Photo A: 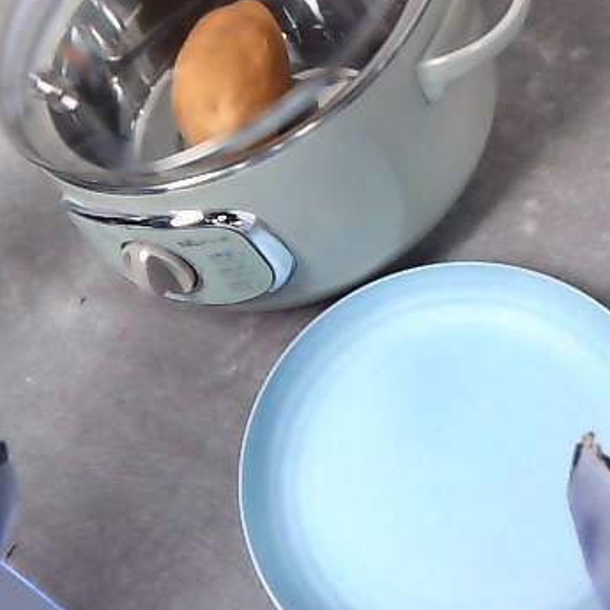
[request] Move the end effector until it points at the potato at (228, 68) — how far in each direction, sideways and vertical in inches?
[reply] left 1.3 / up 1.6
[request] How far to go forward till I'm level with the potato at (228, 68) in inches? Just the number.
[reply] 12.3
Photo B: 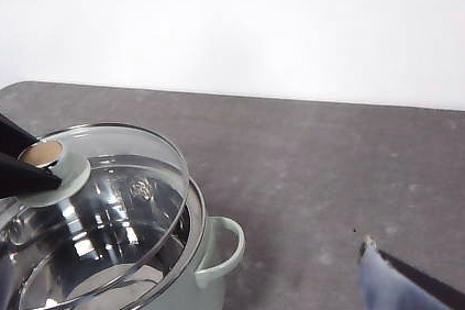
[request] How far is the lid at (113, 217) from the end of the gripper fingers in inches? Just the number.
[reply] 17.3
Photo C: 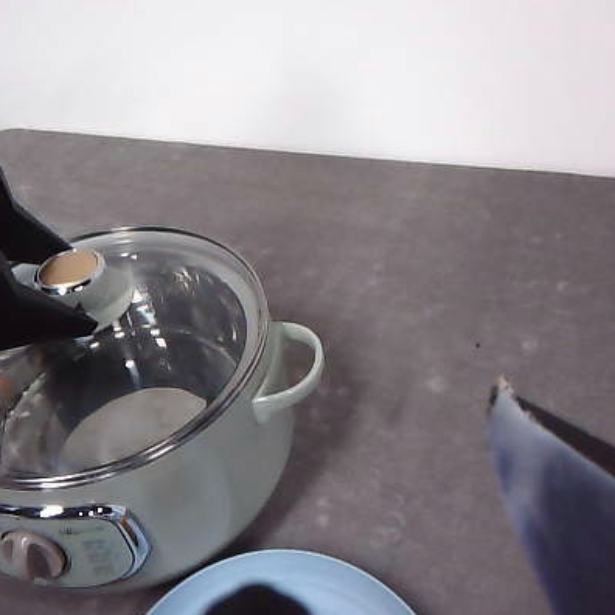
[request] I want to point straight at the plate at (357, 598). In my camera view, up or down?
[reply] down
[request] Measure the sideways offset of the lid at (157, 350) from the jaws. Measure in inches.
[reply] left 2.8
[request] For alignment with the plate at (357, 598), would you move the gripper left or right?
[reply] right
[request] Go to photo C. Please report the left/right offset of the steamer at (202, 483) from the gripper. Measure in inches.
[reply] left 1.0
